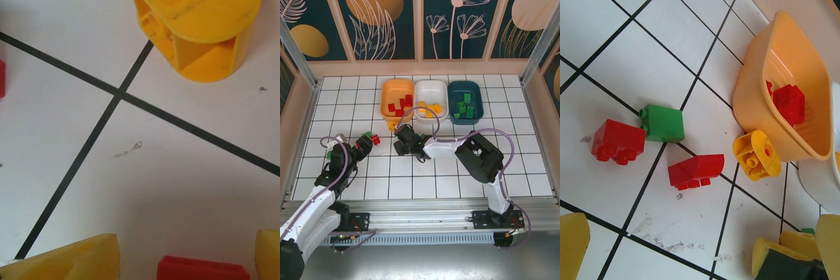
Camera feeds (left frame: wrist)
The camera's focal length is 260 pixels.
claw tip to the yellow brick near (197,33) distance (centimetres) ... 7.5
